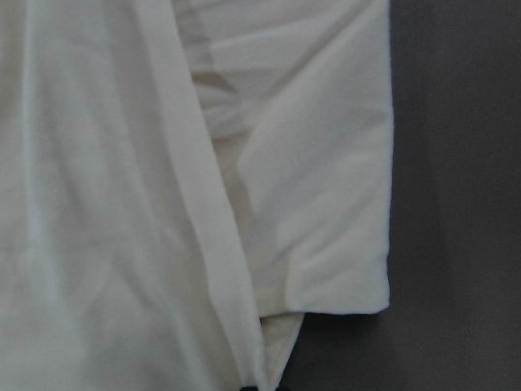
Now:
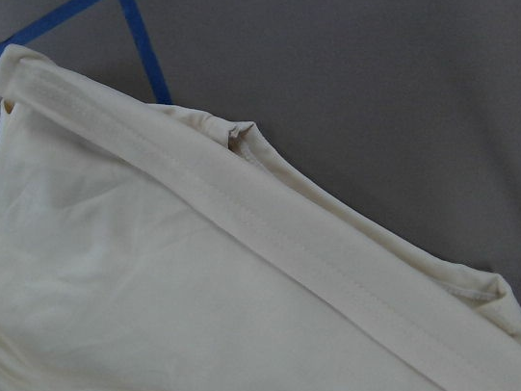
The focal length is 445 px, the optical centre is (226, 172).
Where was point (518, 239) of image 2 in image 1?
out of view
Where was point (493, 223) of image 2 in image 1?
out of view
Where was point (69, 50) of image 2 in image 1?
out of view
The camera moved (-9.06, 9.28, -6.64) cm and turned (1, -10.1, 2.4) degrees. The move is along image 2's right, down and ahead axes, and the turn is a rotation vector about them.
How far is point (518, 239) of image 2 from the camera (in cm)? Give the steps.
Match in image 1: out of view, so can't triangulate
Estimated depth: about 22.5 cm
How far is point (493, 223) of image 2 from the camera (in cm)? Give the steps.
Match in image 1: out of view, so can't triangulate
Estimated depth: about 22.7 cm
